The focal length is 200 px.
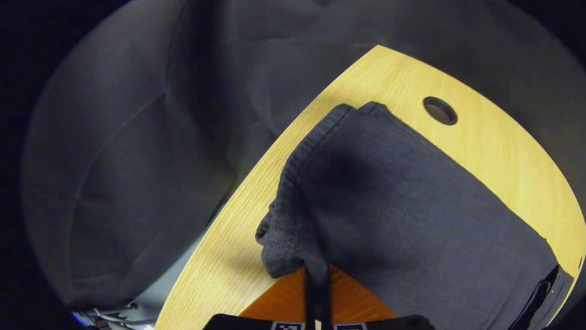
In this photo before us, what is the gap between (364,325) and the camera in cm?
5.0

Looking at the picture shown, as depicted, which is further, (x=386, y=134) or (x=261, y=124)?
(x=261, y=124)

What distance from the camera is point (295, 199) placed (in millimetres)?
160

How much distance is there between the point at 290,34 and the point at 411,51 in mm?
312

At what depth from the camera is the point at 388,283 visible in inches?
4.80

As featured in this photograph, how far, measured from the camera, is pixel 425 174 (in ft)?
0.56

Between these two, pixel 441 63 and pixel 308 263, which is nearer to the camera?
pixel 308 263

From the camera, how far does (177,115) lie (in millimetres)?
466

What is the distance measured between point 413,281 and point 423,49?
48.8 cm

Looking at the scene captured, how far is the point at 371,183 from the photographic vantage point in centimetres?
16.9

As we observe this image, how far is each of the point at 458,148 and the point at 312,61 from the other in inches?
18.44

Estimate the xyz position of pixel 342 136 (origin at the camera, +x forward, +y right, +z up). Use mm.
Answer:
(197, 50, 34)

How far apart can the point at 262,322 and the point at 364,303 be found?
0.169ft

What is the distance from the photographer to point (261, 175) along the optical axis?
6.95 inches

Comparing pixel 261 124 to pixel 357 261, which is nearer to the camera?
pixel 357 261

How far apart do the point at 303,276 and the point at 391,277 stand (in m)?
0.08

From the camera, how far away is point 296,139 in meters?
0.20

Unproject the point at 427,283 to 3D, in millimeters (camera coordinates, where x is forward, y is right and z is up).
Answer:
(115, 113, -114)

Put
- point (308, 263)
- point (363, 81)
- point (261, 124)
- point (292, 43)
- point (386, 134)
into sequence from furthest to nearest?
1. point (261, 124)
2. point (292, 43)
3. point (363, 81)
4. point (386, 134)
5. point (308, 263)

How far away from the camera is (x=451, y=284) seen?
0.355 feet

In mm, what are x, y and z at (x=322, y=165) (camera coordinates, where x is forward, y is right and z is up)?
(181, 26, 0)

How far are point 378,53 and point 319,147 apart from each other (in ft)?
0.93

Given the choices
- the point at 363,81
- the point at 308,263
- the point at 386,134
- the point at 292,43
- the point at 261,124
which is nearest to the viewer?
the point at 308,263
